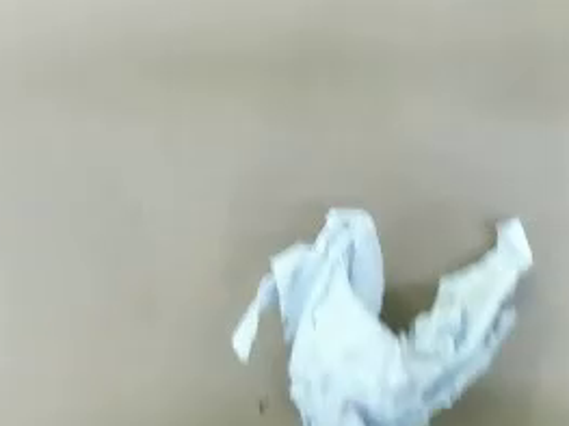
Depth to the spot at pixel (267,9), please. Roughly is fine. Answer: Roughly 20 centimeters from the viewpoint.
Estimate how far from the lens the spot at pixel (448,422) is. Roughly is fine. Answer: I'd say 19 centimeters.
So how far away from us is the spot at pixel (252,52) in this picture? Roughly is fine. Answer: The spot at pixel (252,52) sits about 20 centimeters away.
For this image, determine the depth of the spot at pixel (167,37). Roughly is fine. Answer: It's 20 centimeters away.
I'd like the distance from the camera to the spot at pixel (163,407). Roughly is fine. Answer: About 20 centimeters from the camera.
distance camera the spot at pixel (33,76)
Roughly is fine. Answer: Roughly 21 centimeters from the viewpoint.
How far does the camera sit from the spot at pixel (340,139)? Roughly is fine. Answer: Roughly 19 centimeters from the viewpoint.
